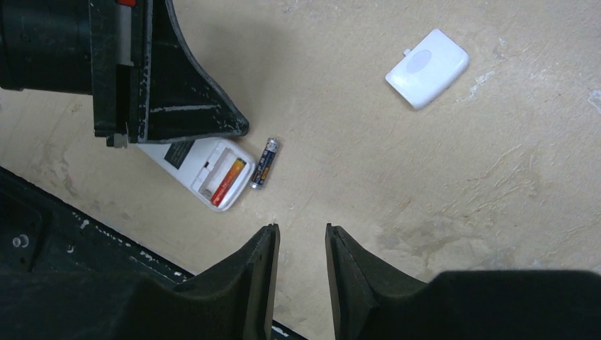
range to point <267, 251> (millimeters) = 115
range to point <356, 82> (millimeters) = 231
range to point <202, 180> (millimeters) = 247
range to point <494, 187> (millimeters) = 212
range to point <544, 157> (millimeters) = 204
range to point <361, 207> (millimeters) = 235
camera range to point <360, 164> (millimeters) = 234
3D distance between point <360, 164> and point <267, 251> (millimeters) = 136
